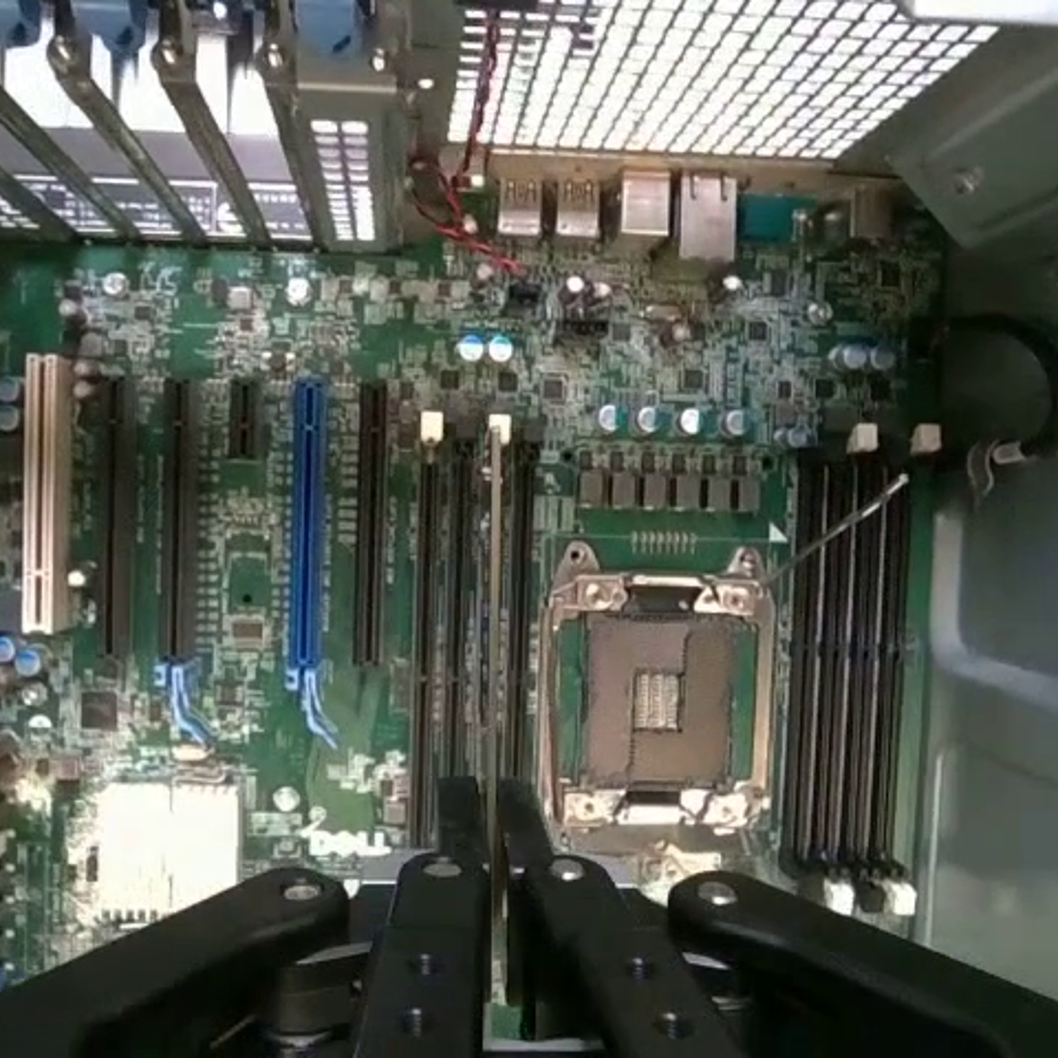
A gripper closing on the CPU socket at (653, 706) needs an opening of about 7.7 cm.
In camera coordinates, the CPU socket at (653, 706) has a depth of 28.5 cm.
